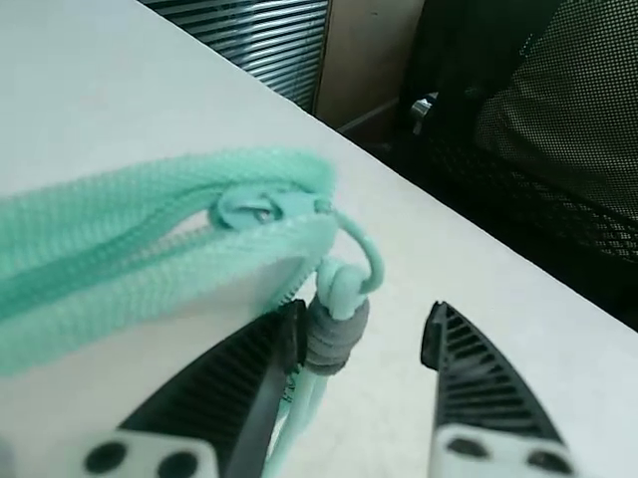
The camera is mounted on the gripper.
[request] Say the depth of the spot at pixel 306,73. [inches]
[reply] The camera is 44.7 in from the spot at pixel 306,73.
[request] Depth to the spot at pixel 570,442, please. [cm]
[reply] 30.5 cm from the camera.
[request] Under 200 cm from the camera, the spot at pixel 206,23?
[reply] Yes.
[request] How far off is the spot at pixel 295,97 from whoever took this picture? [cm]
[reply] Its depth is about 115.2 cm.
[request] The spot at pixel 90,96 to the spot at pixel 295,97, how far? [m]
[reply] That's roughly 0.781 m.
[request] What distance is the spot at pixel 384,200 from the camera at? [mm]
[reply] Close to 428 mm.
